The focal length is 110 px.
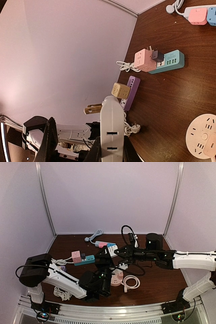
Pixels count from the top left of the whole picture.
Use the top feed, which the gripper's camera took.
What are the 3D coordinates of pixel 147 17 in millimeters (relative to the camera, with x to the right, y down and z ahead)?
(222, -367, 574)

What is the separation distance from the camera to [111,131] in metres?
0.074

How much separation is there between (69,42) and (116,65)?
0.336 meters

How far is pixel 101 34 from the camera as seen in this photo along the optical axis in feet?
2.268

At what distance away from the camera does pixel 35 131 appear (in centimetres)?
28.1

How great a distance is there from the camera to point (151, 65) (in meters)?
0.367

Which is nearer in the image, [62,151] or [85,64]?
[62,151]

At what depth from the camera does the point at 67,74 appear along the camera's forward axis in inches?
26.14

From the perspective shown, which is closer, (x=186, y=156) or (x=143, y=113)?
(x=186, y=156)

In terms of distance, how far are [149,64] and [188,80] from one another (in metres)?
0.141

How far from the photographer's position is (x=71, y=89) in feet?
2.248

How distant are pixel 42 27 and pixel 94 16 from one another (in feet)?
1.121

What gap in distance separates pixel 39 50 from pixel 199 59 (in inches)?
30.12

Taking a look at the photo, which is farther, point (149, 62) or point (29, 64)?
point (29, 64)

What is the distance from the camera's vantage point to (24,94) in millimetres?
587

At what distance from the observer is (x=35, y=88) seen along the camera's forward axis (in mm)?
609

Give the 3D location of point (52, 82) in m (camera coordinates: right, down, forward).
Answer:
(-0.349, 0.012, 0.641)
